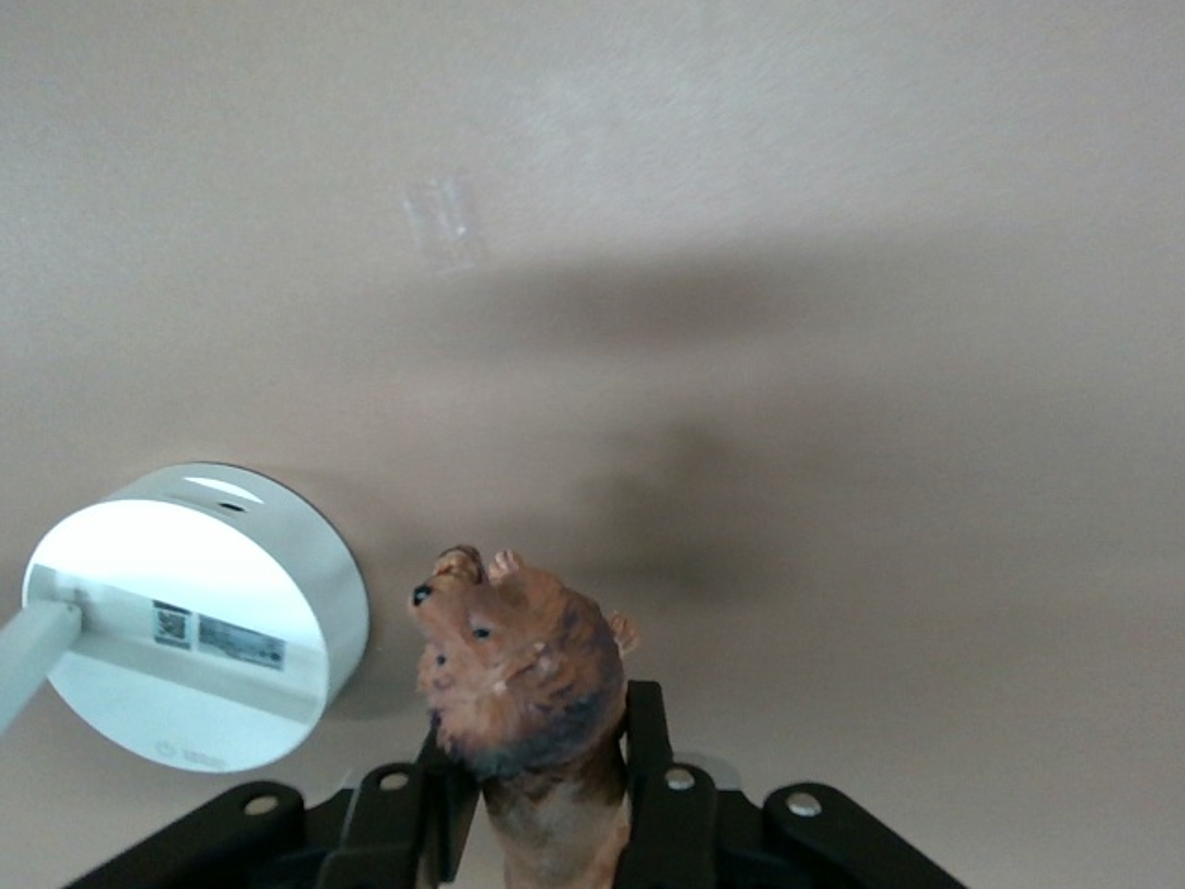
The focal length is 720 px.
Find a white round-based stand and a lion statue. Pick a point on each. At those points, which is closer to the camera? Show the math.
White round-based stand: pixel (187, 619), depth ≈ 26.2 cm
Lion statue: pixel (523, 693), depth ≈ 11.5 cm
Compare the depths: 11.5 < 26.2
Closer: lion statue
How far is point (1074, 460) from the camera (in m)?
0.242
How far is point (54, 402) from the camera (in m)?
0.269
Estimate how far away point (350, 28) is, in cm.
21.8
